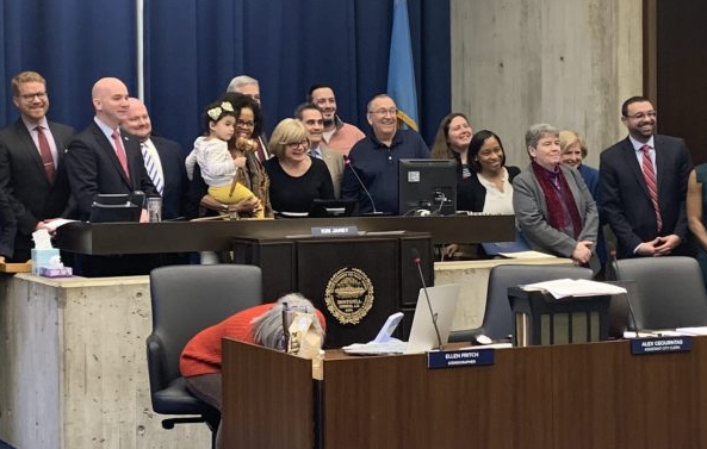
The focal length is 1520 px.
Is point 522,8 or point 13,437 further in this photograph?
point 522,8

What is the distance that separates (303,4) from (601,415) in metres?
5.39

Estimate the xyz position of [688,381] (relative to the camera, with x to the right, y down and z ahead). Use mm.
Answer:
(1029, 483, 4674)

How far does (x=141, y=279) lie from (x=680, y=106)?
493 cm

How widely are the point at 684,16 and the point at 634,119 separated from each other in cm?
266

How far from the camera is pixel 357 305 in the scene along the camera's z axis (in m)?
6.60

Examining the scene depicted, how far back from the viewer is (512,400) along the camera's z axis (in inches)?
173

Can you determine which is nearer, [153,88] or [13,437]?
[13,437]

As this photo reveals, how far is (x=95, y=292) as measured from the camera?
628cm

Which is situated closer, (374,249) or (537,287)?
(537,287)

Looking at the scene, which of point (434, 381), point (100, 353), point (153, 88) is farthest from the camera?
point (153, 88)

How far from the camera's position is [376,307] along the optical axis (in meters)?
6.63

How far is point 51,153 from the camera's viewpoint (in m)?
7.27

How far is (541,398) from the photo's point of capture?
175 inches

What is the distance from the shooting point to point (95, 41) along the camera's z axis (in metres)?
8.86

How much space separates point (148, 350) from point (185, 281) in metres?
0.30

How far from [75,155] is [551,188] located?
2314 mm

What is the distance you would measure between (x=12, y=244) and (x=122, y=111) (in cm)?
79

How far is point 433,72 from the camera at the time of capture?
9805 mm

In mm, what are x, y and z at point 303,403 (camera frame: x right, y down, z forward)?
(-138, 495, 4205)

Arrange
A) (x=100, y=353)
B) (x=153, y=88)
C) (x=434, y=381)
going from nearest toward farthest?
(x=434, y=381), (x=100, y=353), (x=153, y=88)

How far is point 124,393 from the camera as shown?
6375 millimetres

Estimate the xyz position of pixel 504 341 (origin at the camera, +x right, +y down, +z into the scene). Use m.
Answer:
(0.50, 0.39, 5.03)
